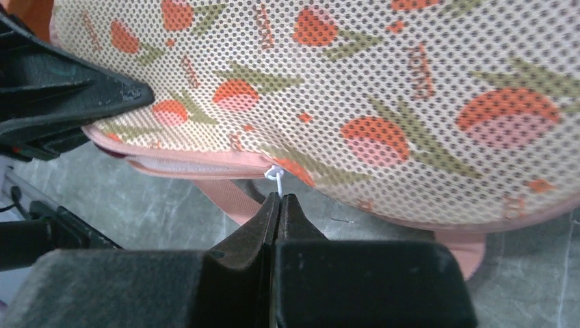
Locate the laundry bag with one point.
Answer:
(383,82)

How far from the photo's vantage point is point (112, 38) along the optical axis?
0.602 ft

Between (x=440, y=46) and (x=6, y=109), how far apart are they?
22.9cm

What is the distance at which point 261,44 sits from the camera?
147 mm

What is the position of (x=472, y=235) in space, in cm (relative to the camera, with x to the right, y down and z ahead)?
(7.9, 3.3, 13.2)

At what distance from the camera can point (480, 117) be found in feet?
0.37

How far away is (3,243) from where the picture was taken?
0.36 m

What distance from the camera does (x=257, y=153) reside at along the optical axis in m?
0.15

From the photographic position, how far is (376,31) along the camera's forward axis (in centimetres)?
12.6

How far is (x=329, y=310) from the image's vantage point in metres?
0.03

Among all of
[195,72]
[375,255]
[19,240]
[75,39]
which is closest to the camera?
[375,255]

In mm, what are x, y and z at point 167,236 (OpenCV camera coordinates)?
(-122, 70, 280)

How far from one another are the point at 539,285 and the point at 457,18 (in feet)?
0.39

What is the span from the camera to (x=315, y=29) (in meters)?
0.14

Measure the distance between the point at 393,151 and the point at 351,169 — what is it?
20 millimetres

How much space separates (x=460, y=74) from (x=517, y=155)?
0.119ft

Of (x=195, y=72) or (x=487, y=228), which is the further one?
(x=195, y=72)

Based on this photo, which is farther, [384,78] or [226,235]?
[226,235]
